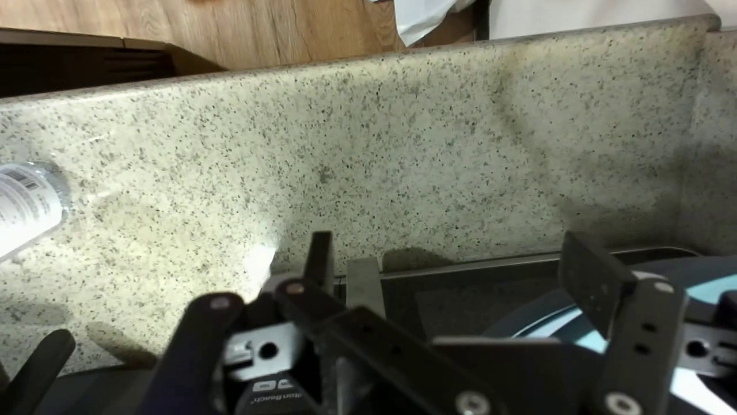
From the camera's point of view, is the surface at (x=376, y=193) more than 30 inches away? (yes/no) no
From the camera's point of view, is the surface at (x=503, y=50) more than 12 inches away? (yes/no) yes
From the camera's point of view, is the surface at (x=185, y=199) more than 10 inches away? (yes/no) yes
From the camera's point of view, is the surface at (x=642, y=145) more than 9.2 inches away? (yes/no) yes
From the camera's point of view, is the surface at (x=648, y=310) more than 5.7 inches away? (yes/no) no
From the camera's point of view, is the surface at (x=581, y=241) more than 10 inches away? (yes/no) no
